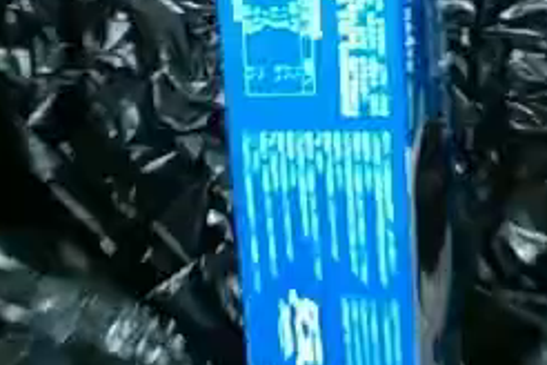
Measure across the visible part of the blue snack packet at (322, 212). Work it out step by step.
Real size ≈ 5.4 cm
Endpoints: (234, 212), (416, 212)
Size in the image = 416 - 234 = 182 px
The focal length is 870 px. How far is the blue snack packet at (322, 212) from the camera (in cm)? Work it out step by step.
Distance from the camera = focal length * real size / size in the image = 870 * 5.4 / 182 = 25.8 cm
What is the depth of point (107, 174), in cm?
32.1
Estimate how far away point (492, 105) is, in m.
0.286
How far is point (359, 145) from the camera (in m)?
0.241
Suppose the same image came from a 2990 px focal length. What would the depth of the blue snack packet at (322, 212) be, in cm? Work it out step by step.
Distance from the camera = focal length * real size / size in the image = 2990 * 5.4 / 182 = 88.7 cm
